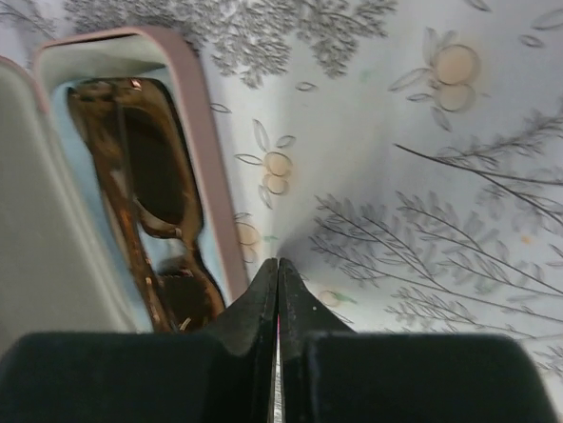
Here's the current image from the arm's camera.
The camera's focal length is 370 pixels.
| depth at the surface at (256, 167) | 13.5cm |
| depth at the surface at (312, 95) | 11.4cm |
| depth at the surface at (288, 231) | 14.2cm |
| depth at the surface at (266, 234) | 14.8cm |
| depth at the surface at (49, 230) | 15.5cm |
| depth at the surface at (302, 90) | 11.4cm |
